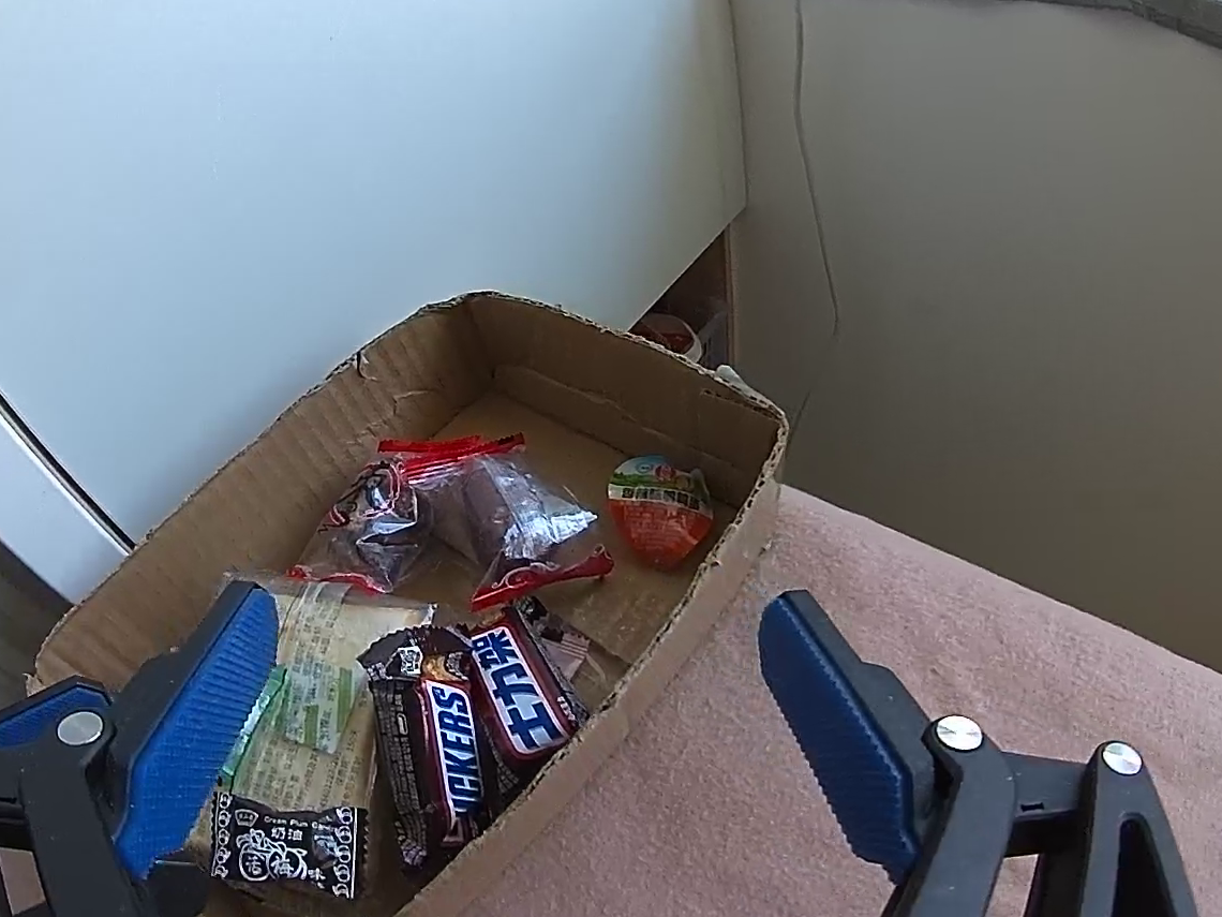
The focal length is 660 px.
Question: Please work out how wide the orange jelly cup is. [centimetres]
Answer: 3.6 cm

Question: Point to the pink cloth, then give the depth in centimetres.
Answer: 724,827, 16.7 cm

